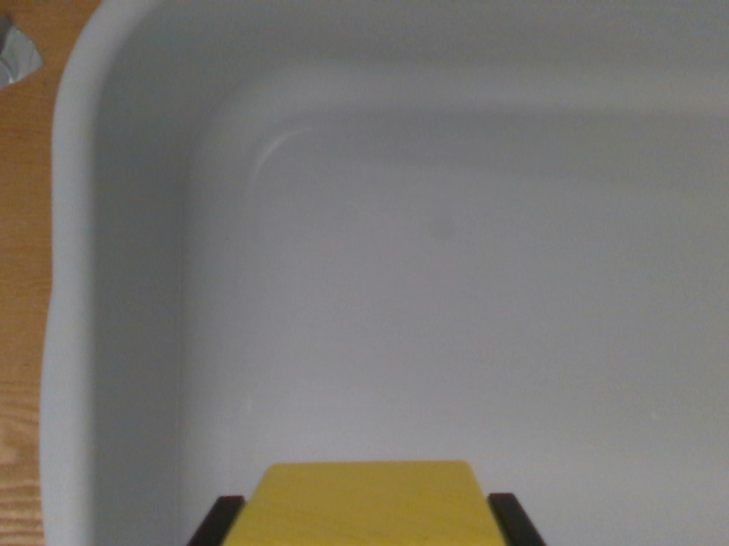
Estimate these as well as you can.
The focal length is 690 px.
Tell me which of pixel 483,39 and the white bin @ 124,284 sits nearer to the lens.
It looks like the white bin @ 124,284 is nearer.
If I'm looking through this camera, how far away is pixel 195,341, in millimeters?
398 mm, roughly.
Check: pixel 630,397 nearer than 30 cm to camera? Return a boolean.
false
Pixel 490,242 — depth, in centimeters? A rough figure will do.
About 40 cm from the camera.
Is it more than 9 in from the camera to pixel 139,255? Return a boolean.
true
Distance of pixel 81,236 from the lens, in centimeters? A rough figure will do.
Roughly 30 cm from the viewpoint.
